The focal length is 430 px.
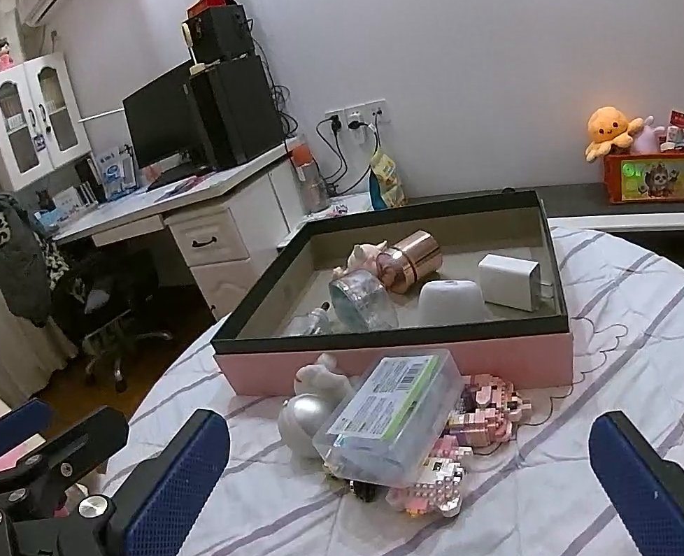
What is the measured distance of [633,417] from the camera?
0.708 feet

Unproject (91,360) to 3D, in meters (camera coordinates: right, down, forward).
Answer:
(-1.503, 0.462, 2.214)

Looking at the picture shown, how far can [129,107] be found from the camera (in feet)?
5.723

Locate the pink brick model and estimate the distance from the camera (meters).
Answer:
[485,408], 0.249 meters

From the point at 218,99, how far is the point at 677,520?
1540 millimetres

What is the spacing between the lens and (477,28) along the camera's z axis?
120.5cm

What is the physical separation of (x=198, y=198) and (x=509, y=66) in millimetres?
1099

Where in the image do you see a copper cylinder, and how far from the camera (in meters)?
(412, 261), 0.412 meters

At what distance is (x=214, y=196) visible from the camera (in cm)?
128.7

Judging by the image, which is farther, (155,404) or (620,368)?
(155,404)

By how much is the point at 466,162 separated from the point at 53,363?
2.542 metres

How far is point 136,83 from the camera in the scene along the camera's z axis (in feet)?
6.149

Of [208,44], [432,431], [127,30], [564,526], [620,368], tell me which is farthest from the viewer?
[127,30]

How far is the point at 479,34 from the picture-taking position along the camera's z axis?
1216 millimetres

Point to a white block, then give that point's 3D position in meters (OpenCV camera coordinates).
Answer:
(510,280), at (0.139, 0.002, 0.340)

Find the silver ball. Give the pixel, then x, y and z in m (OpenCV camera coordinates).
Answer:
(303, 419), at (-0.027, 0.092, 0.272)

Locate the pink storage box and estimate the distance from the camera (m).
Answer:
(508,354), 0.264 m

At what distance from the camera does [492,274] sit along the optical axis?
0.350 m

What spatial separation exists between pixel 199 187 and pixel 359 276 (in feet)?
3.669

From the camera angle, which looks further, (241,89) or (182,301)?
(182,301)

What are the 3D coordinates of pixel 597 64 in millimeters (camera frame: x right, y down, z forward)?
(800, -713, 1097)

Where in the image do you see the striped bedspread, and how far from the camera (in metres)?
(485, 548), 0.185 metres

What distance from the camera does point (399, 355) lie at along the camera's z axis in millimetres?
289
